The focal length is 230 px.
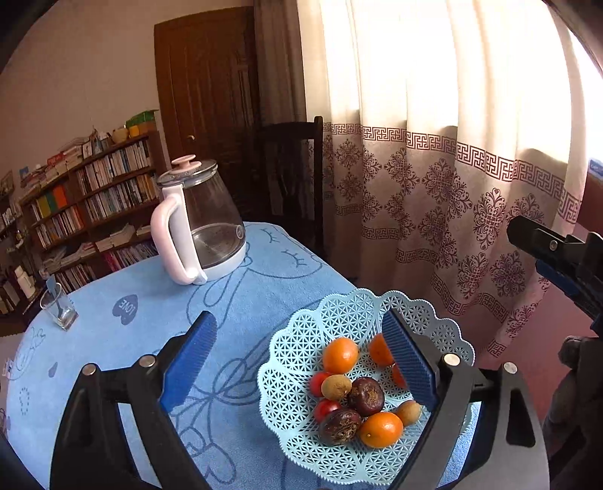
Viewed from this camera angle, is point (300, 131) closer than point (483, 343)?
No

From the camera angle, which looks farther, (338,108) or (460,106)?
(338,108)

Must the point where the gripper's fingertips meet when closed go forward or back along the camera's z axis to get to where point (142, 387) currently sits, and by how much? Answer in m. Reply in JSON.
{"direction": "back", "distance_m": 0.076}

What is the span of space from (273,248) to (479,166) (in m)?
0.506

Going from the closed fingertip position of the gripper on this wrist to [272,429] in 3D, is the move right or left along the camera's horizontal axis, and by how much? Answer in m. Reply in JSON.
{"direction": "left", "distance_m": 0.021}

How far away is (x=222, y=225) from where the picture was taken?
0.373 meters

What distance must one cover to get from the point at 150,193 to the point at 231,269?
1579mm

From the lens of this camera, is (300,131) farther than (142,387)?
Yes

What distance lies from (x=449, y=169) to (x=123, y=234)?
2.138m

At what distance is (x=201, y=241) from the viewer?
1.157ft

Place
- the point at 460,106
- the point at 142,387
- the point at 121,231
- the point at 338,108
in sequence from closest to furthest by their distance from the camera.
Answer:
the point at 142,387 < the point at 460,106 < the point at 338,108 < the point at 121,231

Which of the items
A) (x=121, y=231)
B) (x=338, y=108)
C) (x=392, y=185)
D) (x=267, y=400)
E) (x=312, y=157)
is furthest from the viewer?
(x=121, y=231)

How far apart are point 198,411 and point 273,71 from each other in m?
1.666

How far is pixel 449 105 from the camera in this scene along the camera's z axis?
0.445 meters

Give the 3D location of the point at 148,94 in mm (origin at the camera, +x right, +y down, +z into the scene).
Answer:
(-1187, -1212, 1223)

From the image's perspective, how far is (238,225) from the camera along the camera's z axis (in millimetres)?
390

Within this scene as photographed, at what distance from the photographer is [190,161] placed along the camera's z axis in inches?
65.19

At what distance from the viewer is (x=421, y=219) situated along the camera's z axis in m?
0.679

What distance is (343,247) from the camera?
121.5cm

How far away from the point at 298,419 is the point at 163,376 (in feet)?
0.550

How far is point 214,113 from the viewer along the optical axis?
60.62 inches

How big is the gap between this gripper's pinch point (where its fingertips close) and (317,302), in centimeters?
19.5

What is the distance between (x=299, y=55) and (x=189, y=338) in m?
1.566

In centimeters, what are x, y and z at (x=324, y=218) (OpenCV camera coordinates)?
(13.8, -16.4, 127.5)

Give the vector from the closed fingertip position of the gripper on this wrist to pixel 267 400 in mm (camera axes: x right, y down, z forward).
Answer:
(-28, 100, 41)

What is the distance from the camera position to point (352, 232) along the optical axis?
1.129 metres

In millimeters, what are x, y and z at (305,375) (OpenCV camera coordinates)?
(6, 137, 223)
